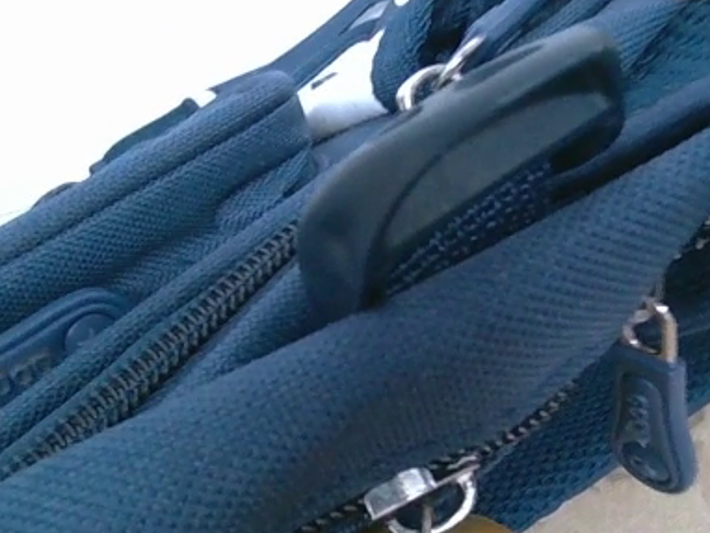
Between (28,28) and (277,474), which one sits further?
(28,28)

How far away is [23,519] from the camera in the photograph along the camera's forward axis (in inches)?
2.56

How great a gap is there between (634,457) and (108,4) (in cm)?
42.0

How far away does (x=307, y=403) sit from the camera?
2.68 inches

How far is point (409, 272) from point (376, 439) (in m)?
0.017

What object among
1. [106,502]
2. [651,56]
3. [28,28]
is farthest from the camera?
[28,28]

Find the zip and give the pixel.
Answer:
(145,374)

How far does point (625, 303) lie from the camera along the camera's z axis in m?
0.072

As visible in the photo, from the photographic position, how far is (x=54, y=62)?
44.9cm

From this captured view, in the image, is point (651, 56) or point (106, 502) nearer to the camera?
point (106, 502)

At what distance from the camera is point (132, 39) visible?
451 millimetres

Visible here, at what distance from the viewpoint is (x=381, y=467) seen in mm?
72

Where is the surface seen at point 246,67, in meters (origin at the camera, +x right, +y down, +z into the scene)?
(-0.068, -0.126, 0.474)

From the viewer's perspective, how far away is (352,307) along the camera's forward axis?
7.3 centimetres

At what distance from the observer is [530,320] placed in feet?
0.229

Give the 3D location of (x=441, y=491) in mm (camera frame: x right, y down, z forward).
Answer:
(10, 26, 82)

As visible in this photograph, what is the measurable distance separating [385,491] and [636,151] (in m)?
0.046

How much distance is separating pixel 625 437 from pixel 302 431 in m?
0.056
